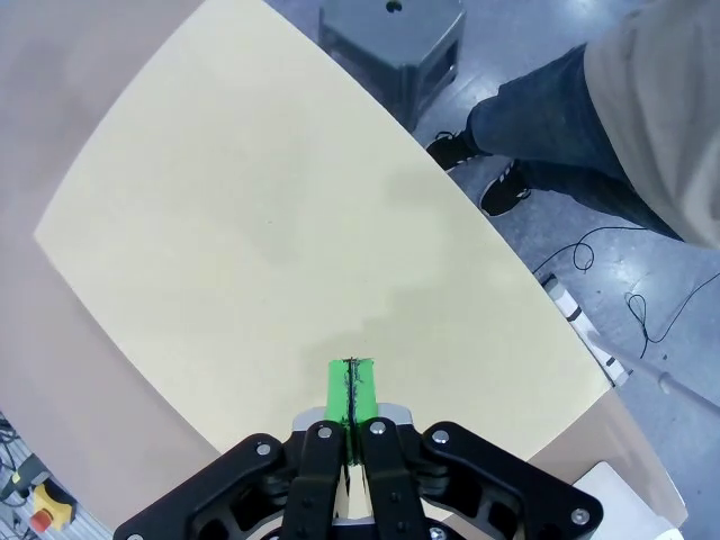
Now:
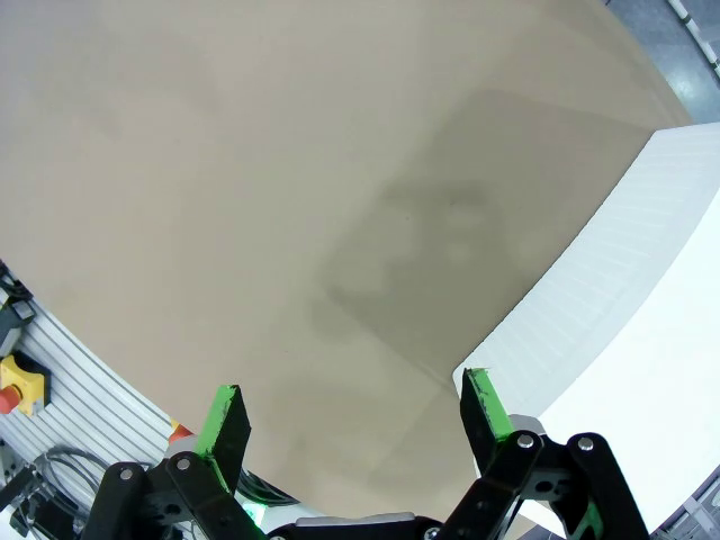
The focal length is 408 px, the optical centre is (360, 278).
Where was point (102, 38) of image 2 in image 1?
[106, 344]
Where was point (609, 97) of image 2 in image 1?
[561, 448]
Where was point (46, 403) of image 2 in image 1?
[71, 522]
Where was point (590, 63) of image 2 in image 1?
hidden
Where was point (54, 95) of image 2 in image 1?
[71, 373]
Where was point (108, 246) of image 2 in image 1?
[135, 497]
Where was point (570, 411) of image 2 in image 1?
out of view
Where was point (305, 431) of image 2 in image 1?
out of view
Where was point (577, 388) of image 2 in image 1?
out of view
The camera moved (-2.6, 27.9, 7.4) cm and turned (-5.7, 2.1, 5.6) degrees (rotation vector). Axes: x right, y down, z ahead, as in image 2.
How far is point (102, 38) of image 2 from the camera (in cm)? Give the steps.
In image 1: (106, 344)
Lens distortion: too large to triangulate
Depth by eye ≈ 27.7 cm
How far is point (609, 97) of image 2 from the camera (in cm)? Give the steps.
In image 1: (561, 448)
Lens distortion: too large to triangulate
Depth by eye ≈ 29.8 cm
